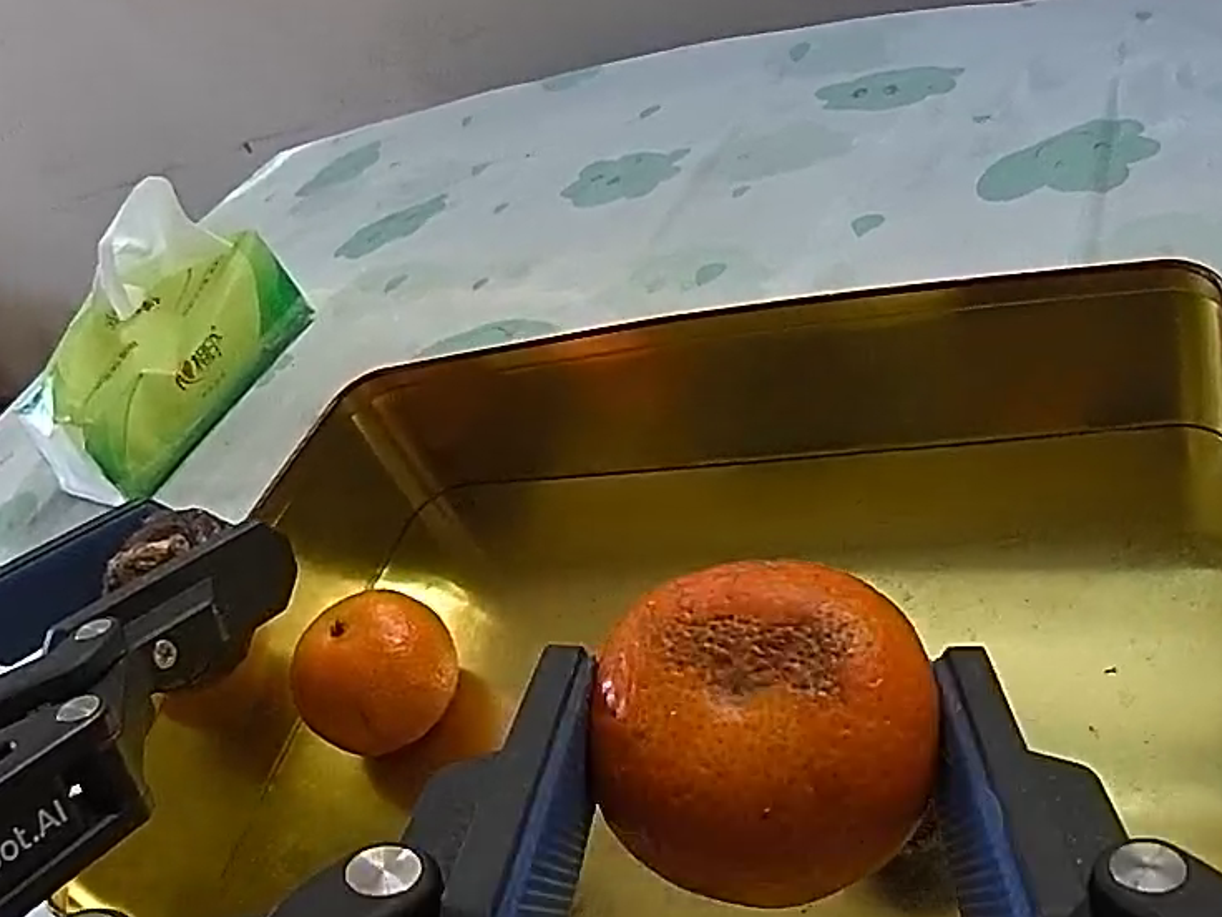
Question: Teleop here, how wide is the orange seen at (766, 698) so I can set the jaws? [centimetres]
Answer: Close to 3.7 centimeters.

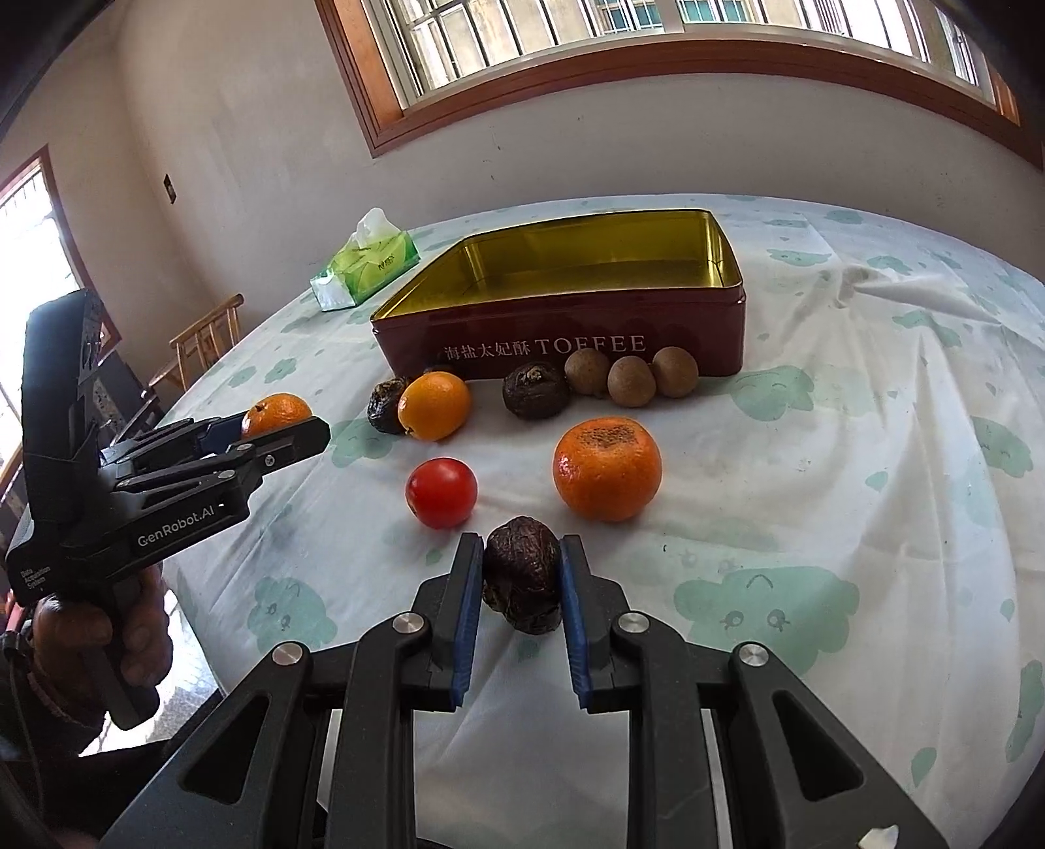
Question: Teleop here, how wide is the red tomato so I can set the jaws? [centimetres]
Answer: Close to 3.0 centimeters.

